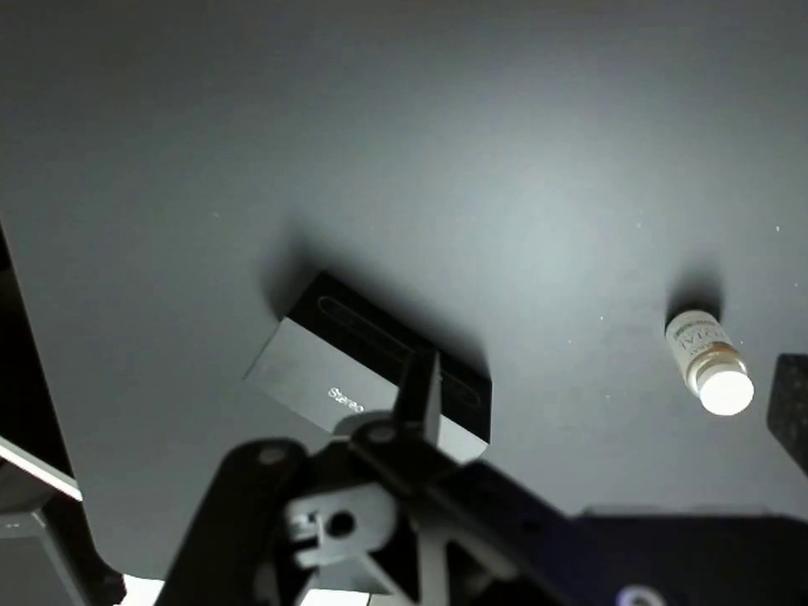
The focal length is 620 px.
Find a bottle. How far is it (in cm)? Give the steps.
Position in the image: (712, 367)
Edges: (683, 376), (735, 349)
Size in pixels = sqrt((735 - 683)^2 + (376 - 349)^2) = 59 px
Physical size ≈ 4.7 cm
Distance = focal length * physical size / size in pixels = 620 * 4.7 / 59 = 49.4 cm
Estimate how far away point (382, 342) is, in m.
0.543
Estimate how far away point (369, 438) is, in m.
0.112
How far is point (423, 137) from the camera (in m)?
0.519
